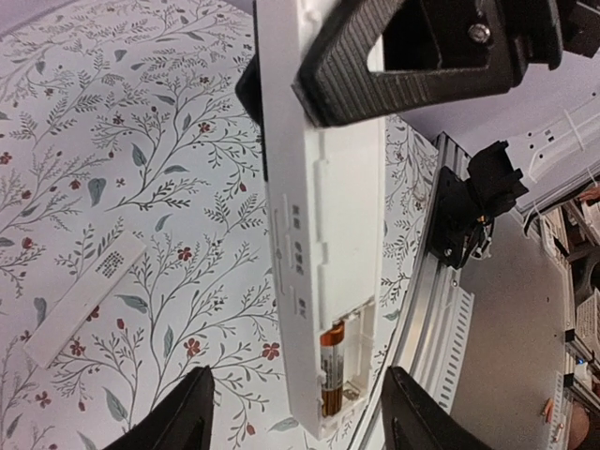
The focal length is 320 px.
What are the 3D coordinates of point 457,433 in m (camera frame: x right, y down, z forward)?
(0.036, 0.048, 0.055)

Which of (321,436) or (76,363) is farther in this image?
(76,363)

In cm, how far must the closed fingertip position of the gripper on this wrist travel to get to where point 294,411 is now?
3.2

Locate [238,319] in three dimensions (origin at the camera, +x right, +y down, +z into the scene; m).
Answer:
(-0.055, 0.092, 0.285)

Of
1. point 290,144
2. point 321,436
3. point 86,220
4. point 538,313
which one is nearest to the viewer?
point 290,144

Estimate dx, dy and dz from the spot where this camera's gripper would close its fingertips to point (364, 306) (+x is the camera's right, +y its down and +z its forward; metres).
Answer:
(0.021, -0.026, 0.005)

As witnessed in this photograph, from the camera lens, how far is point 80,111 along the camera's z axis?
0.30 m

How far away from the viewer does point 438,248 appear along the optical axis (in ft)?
1.41

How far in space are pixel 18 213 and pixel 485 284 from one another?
24.90 inches

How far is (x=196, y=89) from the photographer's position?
1.277 ft

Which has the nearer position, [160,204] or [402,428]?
[402,428]

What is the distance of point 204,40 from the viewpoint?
444mm

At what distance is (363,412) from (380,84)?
1.064ft

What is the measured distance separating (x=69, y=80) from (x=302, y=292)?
424mm

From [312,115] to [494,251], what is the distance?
575 millimetres

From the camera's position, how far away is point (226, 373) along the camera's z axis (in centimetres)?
25.7

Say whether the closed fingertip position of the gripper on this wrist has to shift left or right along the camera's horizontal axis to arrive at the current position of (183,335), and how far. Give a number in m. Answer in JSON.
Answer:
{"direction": "left", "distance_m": 0.101}

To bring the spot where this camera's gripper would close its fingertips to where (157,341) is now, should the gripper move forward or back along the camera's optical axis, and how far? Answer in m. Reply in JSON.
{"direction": "forward", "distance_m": 0.153}

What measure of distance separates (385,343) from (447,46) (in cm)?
32.3

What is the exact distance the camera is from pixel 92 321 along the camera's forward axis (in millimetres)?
228

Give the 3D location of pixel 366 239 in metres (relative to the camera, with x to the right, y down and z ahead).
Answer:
(0.019, 0.005, 0.088)

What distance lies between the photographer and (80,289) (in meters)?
0.23

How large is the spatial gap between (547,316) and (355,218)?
2.297 feet

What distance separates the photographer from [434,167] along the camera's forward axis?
0.54 meters

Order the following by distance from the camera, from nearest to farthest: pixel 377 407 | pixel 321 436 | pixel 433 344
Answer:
pixel 321 436 → pixel 377 407 → pixel 433 344

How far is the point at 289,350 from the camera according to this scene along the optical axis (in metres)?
0.10

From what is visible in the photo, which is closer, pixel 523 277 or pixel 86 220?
pixel 86 220
